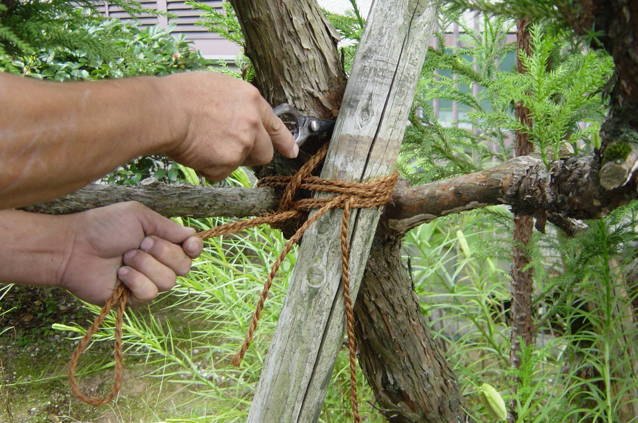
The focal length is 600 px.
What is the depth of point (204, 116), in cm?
54.0
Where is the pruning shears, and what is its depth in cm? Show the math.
Position in the image: (302, 123)
Edge pixels: (272, 110), (329, 134)
Apparent span = √((329 − 272)² + (134 − 110)²) = 62 px
Physical span ≈ 6.8 cm
Depth = focal length × physical span ÷ apparent span = 600 × 6.8 ÷ 62 = 65.8 cm
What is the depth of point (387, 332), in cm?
76.7
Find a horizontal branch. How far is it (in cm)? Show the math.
Position in the image: (167, 200)
Edge pixels: (23, 208), (278, 200)
Apparent span = √((278 − 23)² + (208 − 200)²) = 255 px
Physical span ≈ 26.8 cm
Depth = focal length × physical span ÷ apparent span = 600 × 26.8 ÷ 255 = 63.1 cm
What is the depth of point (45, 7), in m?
0.542
